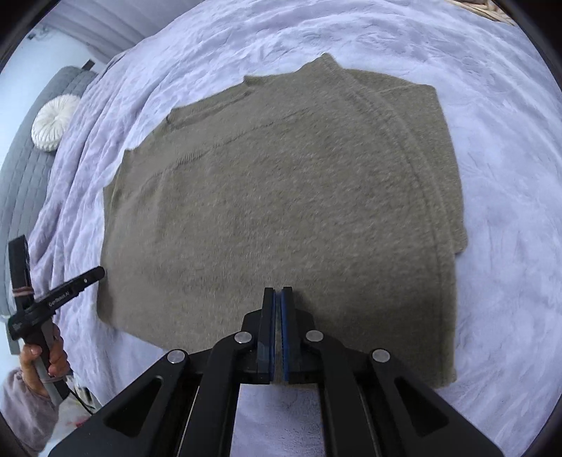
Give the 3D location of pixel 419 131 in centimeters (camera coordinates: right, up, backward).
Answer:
(10.2, 7.7, -11.7)

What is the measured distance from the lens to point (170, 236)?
7.35 inches

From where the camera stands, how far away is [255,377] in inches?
2.50

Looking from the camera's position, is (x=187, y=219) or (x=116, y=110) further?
(x=116, y=110)

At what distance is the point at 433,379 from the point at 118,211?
0.39m

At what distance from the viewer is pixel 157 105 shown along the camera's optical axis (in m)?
0.27

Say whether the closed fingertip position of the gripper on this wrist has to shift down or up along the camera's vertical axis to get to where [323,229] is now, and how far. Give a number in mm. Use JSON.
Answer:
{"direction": "up", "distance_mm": 42}

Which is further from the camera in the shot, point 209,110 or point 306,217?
point 209,110

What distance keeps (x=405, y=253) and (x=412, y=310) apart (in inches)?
1.34

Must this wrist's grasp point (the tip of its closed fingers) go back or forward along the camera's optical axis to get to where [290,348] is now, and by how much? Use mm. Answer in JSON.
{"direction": "back", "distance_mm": 56}

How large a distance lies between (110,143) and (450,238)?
610 millimetres

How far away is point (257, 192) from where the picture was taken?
6.27 inches

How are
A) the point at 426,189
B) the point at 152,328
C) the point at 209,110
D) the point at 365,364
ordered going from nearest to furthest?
1. the point at 365,364
2. the point at 426,189
3. the point at 152,328
4. the point at 209,110

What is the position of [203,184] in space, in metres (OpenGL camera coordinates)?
(-0.068, 0.048, -0.185)

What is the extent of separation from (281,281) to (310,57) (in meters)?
0.23

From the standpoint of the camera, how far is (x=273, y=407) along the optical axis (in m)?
0.12

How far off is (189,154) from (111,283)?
206mm

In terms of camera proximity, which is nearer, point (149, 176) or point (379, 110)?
point (379, 110)

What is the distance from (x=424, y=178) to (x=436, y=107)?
0.241 feet

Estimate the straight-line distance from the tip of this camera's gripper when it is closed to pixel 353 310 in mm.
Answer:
46

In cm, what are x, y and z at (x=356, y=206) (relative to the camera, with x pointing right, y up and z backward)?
(4.9, 1.9, -12.8)

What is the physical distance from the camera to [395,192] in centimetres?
12.0

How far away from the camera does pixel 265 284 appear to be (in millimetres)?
141

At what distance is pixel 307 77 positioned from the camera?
0.17m

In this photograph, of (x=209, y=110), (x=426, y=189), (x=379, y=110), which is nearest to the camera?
(x=426, y=189)

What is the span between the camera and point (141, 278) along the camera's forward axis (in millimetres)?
198

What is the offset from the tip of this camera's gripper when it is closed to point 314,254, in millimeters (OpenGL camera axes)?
(21, 26, -4)
